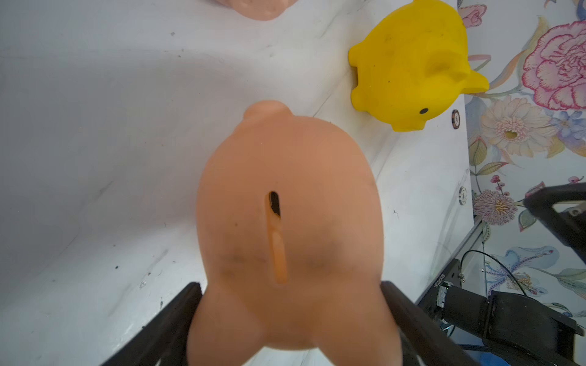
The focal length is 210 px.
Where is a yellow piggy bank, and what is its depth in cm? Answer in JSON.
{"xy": [410, 59], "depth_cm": 18.4}
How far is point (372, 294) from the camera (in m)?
0.07
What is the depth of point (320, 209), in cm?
7.1
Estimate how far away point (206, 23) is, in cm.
15.4
